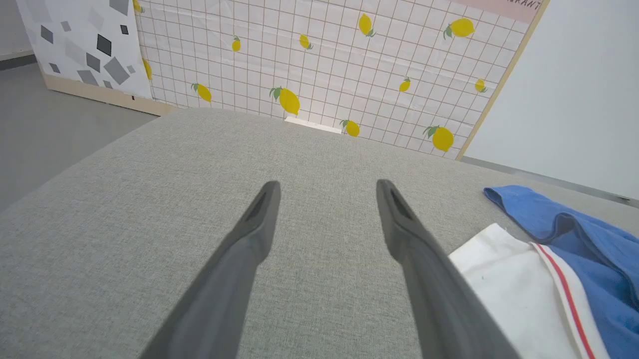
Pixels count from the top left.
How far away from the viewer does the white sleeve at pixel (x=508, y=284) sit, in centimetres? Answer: Its depth is about 19.7 cm.
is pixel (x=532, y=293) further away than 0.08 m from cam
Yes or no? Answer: Yes.
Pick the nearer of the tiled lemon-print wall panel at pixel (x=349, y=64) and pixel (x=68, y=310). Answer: Pixel (x=68, y=310) is closer.
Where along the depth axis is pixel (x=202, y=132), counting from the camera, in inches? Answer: 13.2 in from the camera.
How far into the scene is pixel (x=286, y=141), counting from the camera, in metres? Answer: About 0.348 m from the camera.
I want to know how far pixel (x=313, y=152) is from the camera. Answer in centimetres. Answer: 33.5 cm.
